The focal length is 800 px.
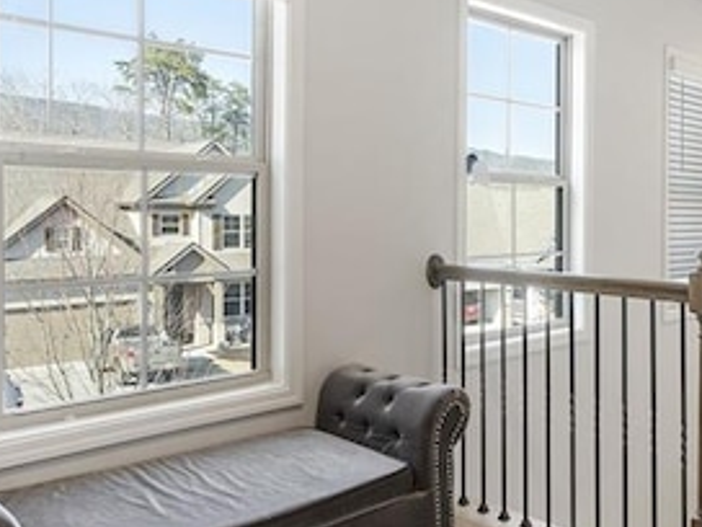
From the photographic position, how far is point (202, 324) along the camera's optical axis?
2.75 m

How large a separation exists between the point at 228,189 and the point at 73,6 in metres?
0.73

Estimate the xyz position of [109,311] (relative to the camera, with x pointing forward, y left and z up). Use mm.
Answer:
(2551, 709, -138)

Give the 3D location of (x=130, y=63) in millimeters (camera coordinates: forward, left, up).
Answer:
(2527, 657, 614)

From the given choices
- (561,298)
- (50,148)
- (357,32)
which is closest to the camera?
(50,148)

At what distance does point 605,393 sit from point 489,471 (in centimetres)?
91

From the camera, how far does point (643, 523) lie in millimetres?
4228

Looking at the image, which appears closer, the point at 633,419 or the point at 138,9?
the point at 138,9

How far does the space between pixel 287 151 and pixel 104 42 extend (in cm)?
65

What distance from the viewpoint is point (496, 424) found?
358 centimetres

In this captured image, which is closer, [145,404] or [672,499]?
[145,404]

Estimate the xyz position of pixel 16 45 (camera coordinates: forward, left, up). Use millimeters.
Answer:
(2324, 904, 606)

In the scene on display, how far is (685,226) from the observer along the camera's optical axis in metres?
4.62

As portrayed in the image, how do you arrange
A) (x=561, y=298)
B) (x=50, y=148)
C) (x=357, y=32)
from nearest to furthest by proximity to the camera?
(x=50, y=148) < (x=357, y=32) < (x=561, y=298)

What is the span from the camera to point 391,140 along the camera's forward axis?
10.0 ft

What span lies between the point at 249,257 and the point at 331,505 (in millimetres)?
964

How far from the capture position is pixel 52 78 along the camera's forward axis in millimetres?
2390

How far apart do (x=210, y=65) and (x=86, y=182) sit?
1.84 ft

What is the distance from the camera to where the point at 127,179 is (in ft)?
8.36

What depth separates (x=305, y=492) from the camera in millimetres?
2190

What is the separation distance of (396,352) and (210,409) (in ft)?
2.60

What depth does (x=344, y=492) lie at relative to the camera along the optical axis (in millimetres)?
2218

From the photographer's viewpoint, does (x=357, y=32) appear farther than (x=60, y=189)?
Yes
